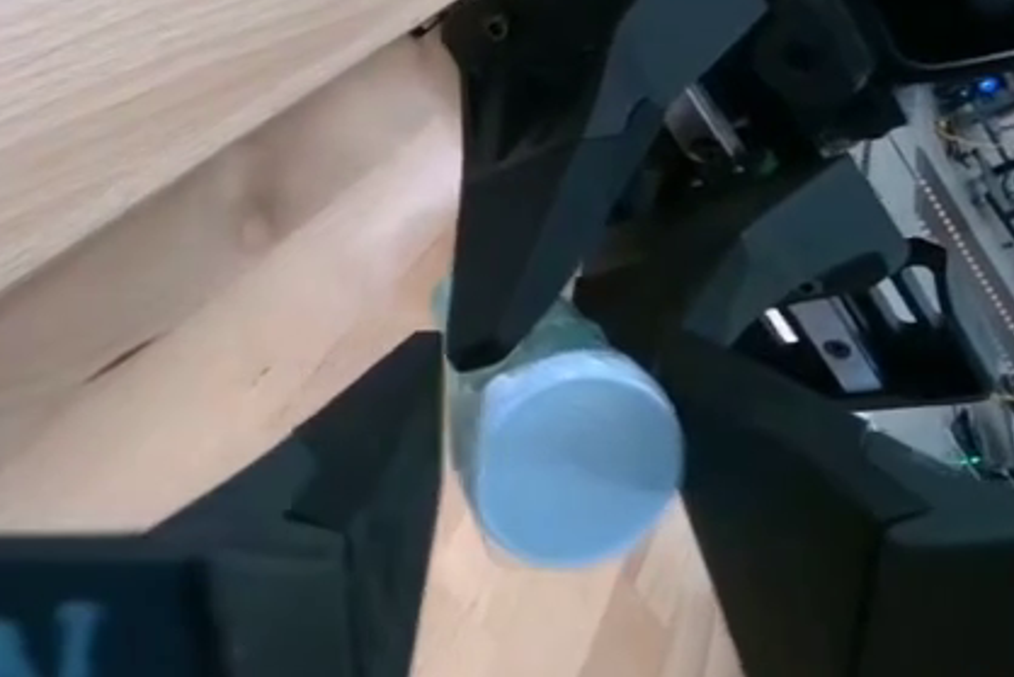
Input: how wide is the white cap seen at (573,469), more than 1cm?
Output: yes
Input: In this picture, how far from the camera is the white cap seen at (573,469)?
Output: 0.095m
